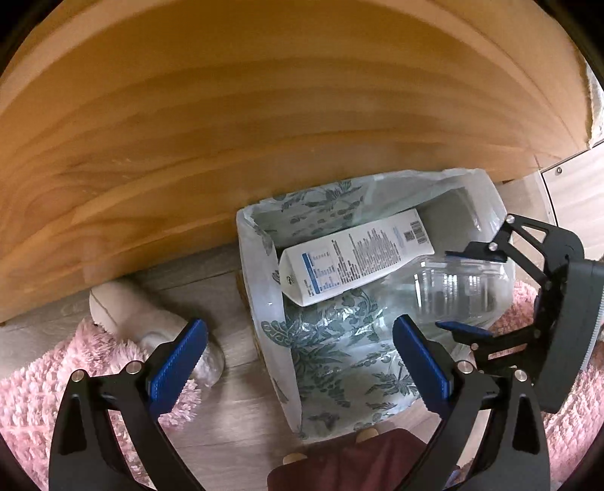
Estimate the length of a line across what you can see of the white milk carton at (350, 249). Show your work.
Real span: about 6.9 cm
Endpoints: (344, 229), (363, 285)
Span in pixels = sqrt((363 - 344)^2 + (285 - 229)^2) = 59 px
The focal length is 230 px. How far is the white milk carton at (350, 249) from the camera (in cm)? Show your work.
Depth = focal length * real span / span in pixels = 230 * 6.9 / 59 = 26.9 cm
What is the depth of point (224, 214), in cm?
15.9
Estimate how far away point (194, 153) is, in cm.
8.1
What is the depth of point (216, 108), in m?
0.061
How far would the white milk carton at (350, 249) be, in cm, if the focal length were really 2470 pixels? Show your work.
Depth = focal length * real span / span in pixels = 2470 * 6.9 / 59 = 288.9 cm
